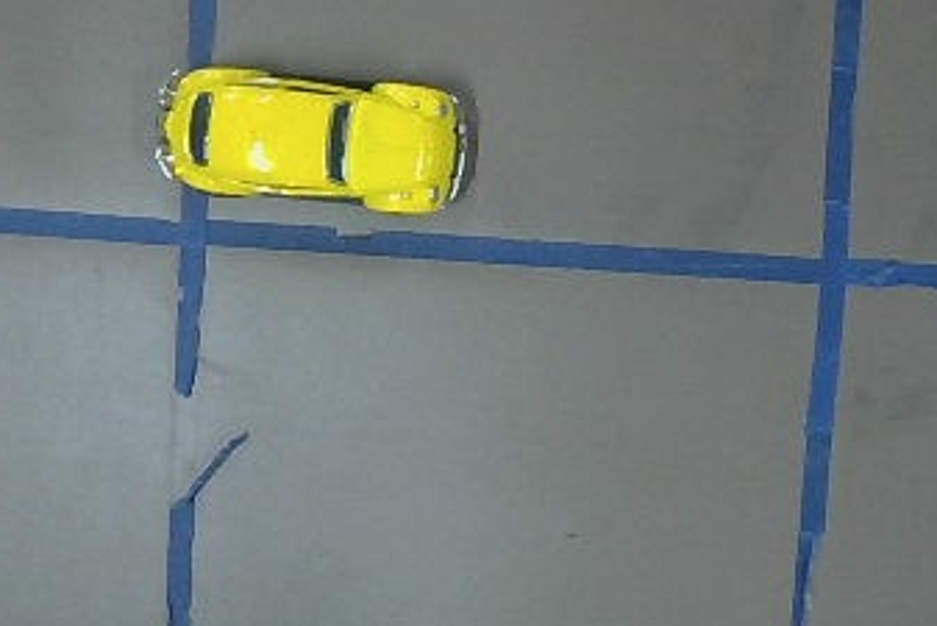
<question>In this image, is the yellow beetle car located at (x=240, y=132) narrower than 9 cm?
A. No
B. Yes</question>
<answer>B.</answer>
